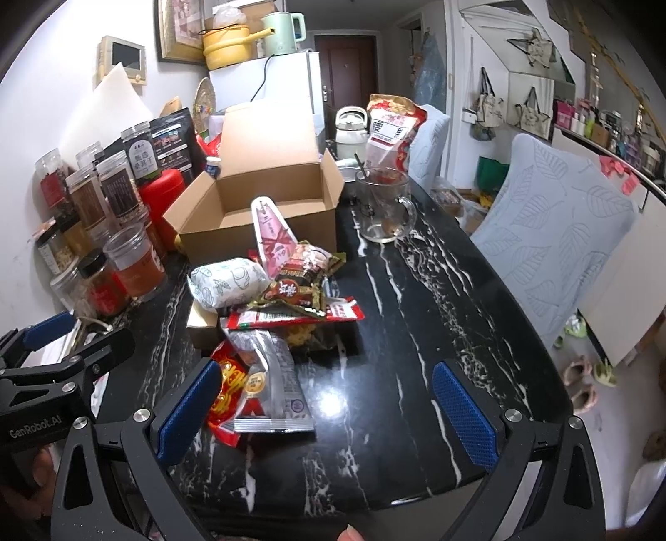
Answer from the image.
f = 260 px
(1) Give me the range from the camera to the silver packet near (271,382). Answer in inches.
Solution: Roughly 7.8 in
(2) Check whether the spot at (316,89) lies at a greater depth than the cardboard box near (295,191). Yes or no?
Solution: Yes
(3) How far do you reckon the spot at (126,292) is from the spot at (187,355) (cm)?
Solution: Roughly 20.3 cm
